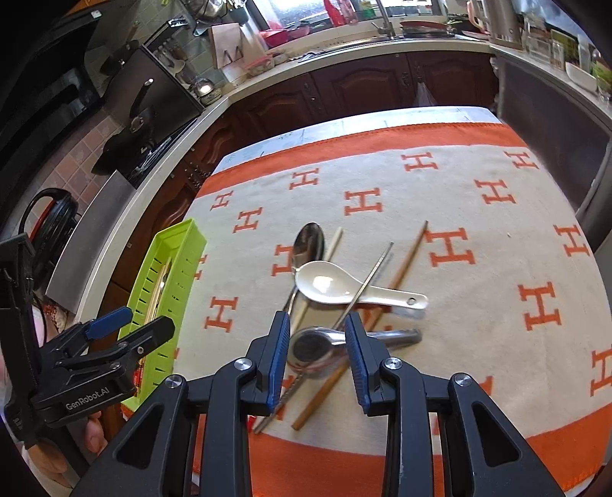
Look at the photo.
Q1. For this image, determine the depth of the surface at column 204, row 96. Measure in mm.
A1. The camera is 795 millimeters from the surface at column 204, row 96.

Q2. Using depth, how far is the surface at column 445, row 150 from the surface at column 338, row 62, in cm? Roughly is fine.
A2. That's roughly 66 centimeters.

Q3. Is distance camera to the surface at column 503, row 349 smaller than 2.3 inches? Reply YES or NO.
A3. NO

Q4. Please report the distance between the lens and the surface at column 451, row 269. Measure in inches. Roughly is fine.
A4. Roughly 8 inches.

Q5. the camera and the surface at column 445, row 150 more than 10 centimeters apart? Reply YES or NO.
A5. YES

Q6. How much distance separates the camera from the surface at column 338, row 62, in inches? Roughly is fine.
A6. 24 inches.

